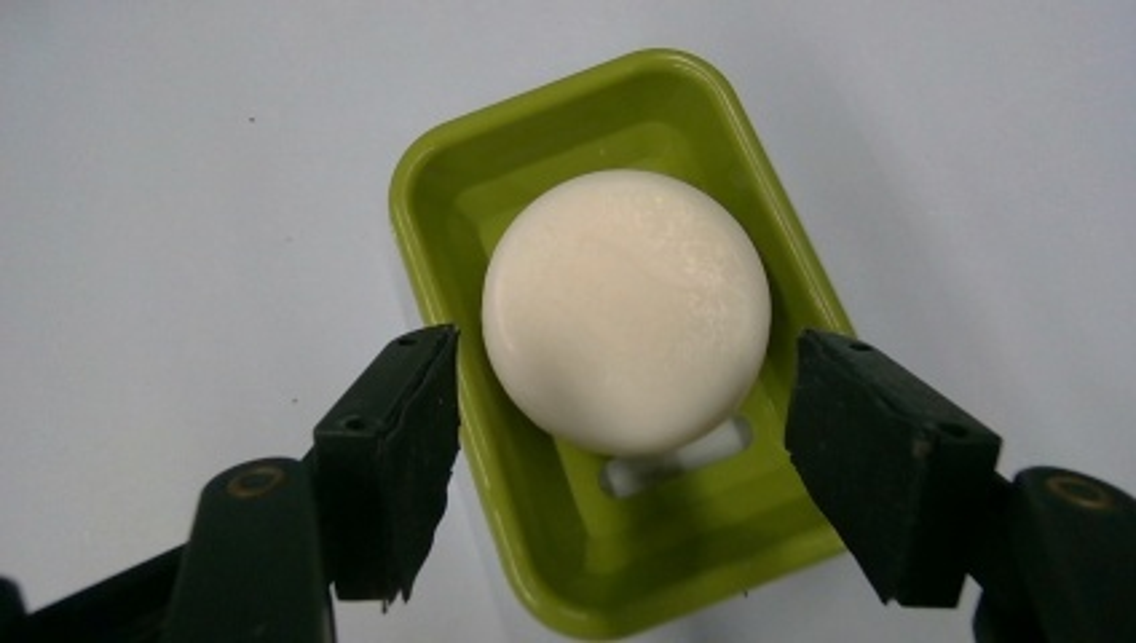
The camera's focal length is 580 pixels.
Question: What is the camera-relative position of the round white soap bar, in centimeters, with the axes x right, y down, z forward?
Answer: (1.2, -0.4, 12.3)

